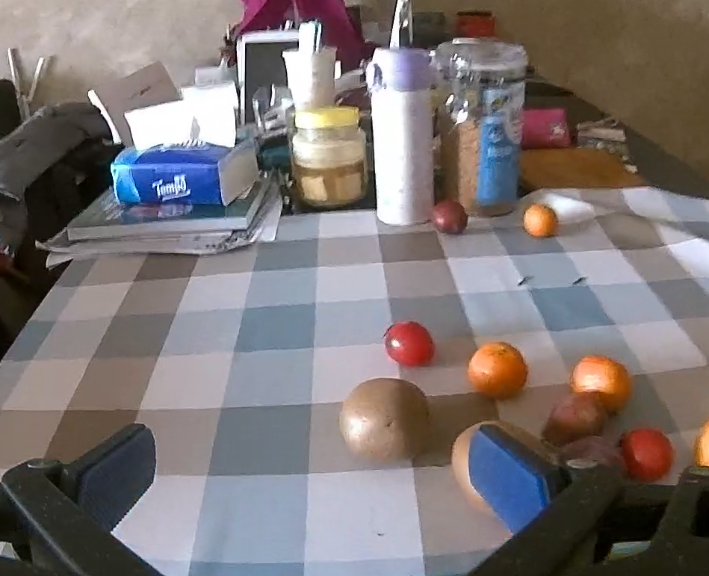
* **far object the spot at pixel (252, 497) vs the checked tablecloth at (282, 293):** The checked tablecloth at (282, 293)
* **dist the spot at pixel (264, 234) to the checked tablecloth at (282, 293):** 13 cm
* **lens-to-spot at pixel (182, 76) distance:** 162 cm
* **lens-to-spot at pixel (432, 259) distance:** 56 cm
